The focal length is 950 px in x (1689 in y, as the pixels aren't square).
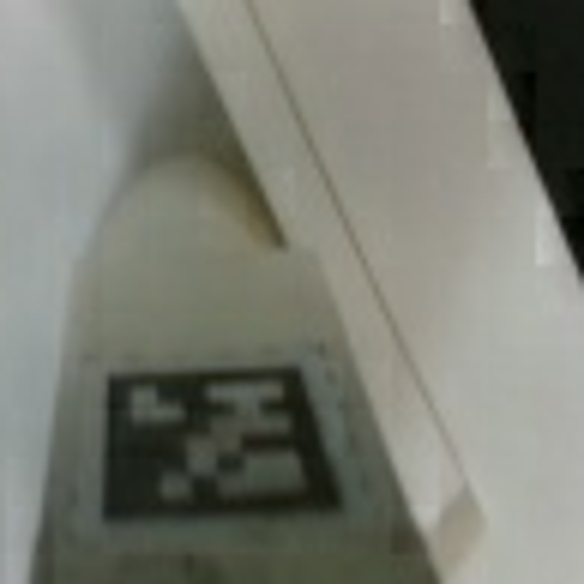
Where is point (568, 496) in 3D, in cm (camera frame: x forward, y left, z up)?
(13.2, -3.6, -1.5)

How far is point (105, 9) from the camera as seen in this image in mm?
137

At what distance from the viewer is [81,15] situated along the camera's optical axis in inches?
5.37

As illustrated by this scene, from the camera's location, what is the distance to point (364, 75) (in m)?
0.12

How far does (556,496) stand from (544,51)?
41 millimetres

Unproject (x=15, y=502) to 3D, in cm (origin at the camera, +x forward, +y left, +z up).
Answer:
(14.7, 4.4, -1.9)

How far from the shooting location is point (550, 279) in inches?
4.97

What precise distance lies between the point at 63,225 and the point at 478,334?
0.06 metres

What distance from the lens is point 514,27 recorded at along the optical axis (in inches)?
5.89

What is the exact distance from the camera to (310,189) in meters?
0.12

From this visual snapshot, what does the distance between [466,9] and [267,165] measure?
0.03 metres

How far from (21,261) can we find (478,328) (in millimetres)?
66

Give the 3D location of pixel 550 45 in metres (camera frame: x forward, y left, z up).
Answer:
(0.151, -0.039, 0.021)

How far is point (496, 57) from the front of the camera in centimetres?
15.0

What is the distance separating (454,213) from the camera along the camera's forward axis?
12.3 cm

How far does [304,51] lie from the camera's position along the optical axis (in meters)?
0.12

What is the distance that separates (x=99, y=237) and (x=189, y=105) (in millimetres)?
17
